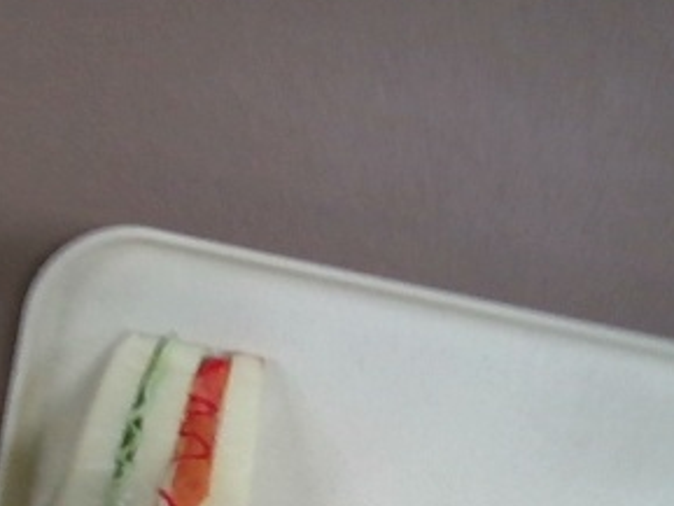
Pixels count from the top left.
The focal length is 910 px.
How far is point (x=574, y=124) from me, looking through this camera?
That's 12.1 inches.
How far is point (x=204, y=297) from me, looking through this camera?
That's 11.4 inches.
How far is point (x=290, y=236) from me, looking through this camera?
That's 11.6 inches.
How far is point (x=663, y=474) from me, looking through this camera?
That's 12.6 inches.
